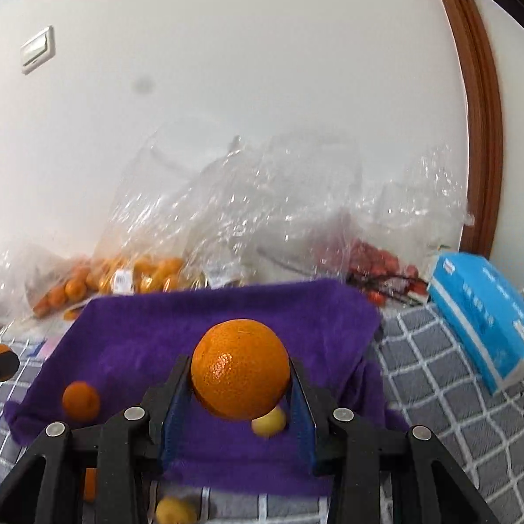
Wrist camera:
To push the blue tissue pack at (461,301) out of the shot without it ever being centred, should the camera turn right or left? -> Left.
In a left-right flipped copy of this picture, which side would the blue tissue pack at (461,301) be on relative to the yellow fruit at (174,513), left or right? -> Left.
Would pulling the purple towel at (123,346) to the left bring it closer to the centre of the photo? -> No.
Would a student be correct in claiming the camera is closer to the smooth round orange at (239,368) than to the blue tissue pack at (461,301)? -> Yes.
